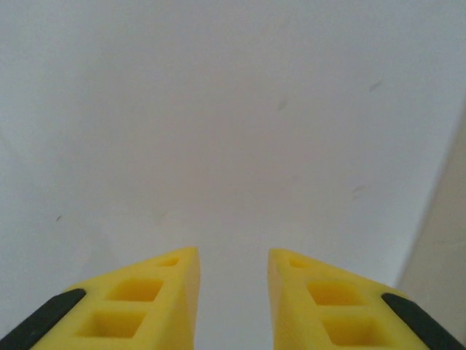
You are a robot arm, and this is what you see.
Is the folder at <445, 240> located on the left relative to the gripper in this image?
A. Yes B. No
B

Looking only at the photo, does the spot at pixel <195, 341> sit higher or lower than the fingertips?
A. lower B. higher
A

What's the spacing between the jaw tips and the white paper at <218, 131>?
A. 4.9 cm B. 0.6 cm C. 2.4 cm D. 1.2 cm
A

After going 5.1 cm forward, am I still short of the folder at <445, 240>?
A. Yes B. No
B

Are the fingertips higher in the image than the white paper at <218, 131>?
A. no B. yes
A

